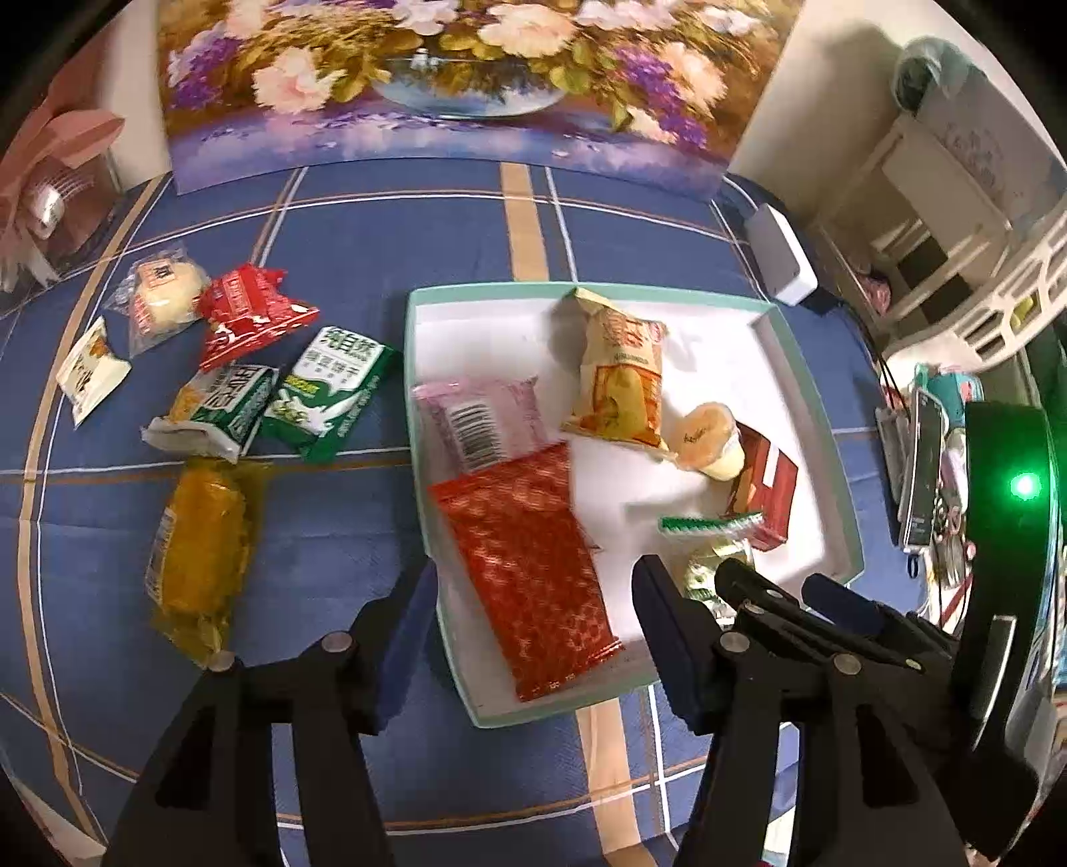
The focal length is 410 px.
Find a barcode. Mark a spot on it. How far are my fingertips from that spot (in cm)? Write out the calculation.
Where the fingertips would meet: pixel (531, 564), depth ≈ 13.1 cm
Barcode: pixel (472, 423), depth ≈ 19.1 cm
Ahead = object depth − fingertip depth = 19.1 − 13.1 = 6.0 cm
Right of the fingertips ≈ -2.8 cm
Down from the fingertips ≈ -5.1 cm
Straight-line distance = √(ahead² + right² + down²) = √(6.0² + (-2.8)² + (-5.1)²) = 8.4 cm
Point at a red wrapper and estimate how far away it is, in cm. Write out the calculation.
Position in the image: (513, 522)
Edges: (478, 594), (590, 555)
Size in pixels = √((590 − 478)² + (594 − 555)²) = 119 px
Actual size ≈ 5.3 cm
Depth = focal length × actual size / size in pixels = 410 × 5.3 / 119 = 18.3 cm
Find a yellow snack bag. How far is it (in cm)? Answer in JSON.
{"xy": [620, 401], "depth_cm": 21.0}
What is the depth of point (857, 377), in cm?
34.5
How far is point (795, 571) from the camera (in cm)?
24.6
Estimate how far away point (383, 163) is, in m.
0.292
